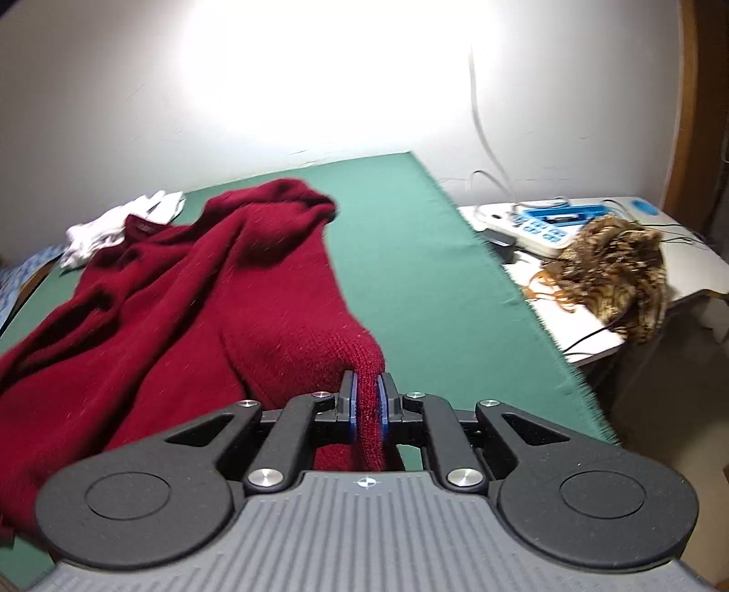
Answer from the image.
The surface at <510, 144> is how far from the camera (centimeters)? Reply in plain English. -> The distance between the lens and the surface at <510, 144> is 69.9 cm.
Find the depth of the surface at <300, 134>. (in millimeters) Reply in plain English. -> Looking through the camera, the surface at <300, 134> is about 639 mm away.
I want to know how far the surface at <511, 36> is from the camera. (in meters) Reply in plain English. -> The estimated depth of the surface at <511, 36> from the camera is 0.537 m.
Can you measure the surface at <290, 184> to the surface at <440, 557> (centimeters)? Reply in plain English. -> The Euclidean distance from the surface at <290, 184> to the surface at <440, 557> measures 47.7 cm.
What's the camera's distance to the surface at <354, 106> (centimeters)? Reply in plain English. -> Measured from the camera, the surface at <354, 106> is 62.0 cm away.
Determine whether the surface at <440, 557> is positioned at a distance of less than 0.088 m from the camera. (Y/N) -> Y
